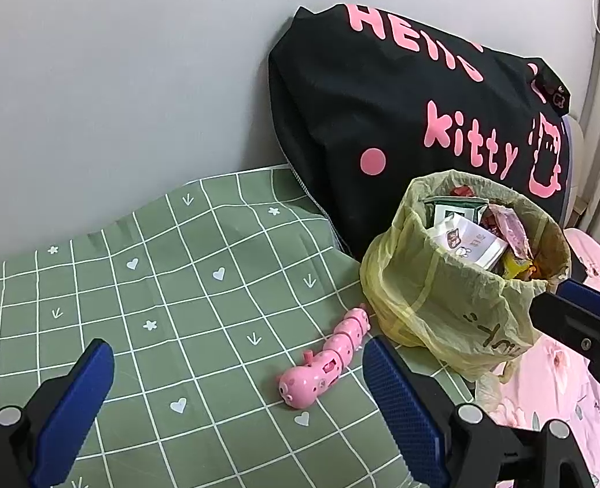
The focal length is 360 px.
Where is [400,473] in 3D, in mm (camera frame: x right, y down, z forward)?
(96, 194, 253)

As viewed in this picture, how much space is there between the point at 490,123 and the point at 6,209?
0.713 metres

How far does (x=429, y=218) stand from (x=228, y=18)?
33.6cm

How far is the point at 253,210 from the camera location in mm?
426

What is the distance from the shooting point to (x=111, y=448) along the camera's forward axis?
0.723ft

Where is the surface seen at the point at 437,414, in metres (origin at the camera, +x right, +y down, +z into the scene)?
(0.035, 0.040, 0.075)

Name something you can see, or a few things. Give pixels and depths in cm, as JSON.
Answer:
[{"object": "green checked desk", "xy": [125, 299], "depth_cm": 35.7}]

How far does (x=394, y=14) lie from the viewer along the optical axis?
434 mm

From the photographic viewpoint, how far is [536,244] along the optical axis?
397 millimetres

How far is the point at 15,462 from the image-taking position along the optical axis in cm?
4.3

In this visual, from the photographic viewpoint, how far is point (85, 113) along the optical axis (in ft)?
1.063

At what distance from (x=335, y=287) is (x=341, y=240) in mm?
80

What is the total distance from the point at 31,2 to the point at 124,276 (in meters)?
0.338

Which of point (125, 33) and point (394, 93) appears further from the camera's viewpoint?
point (394, 93)

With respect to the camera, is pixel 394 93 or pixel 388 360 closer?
pixel 388 360

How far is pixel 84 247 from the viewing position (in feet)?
1.280

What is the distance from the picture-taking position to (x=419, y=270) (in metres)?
0.359
